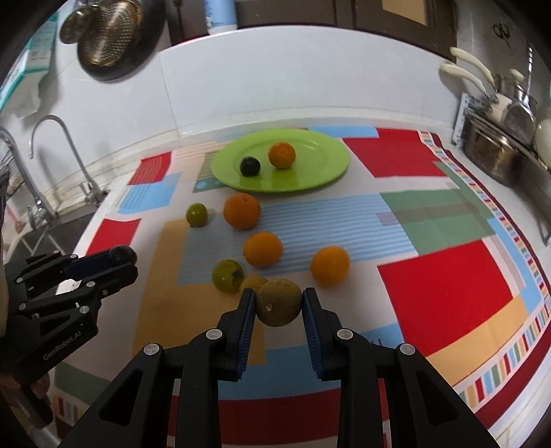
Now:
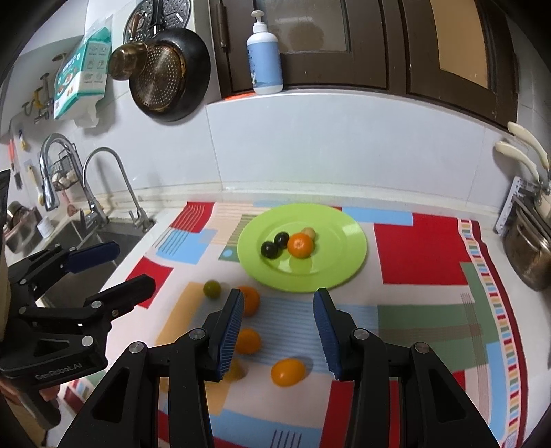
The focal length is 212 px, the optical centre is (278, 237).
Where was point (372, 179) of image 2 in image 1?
[332, 99]
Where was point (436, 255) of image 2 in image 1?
[410, 156]
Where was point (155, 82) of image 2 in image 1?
[106, 37]
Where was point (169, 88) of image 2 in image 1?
[123, 39]
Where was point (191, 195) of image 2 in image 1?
[145, 152]
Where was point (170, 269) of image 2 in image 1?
[139, 220]
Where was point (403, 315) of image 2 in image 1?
[406, 198]
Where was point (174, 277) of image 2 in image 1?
[146, 225]
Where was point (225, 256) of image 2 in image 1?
[200, 188]
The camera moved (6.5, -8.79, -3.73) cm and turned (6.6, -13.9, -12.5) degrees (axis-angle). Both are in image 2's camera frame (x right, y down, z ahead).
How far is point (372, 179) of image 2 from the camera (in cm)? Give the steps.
Match in image 1: (332, 99)
Lens distortion: too large to triangulate
Depth by eye ≈ 38.3 cm
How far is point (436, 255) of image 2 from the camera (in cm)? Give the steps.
Match in image 1: (410, 156)
Lens distortion: too large to triangulate
Depth by eye ≈ 30.6 cm
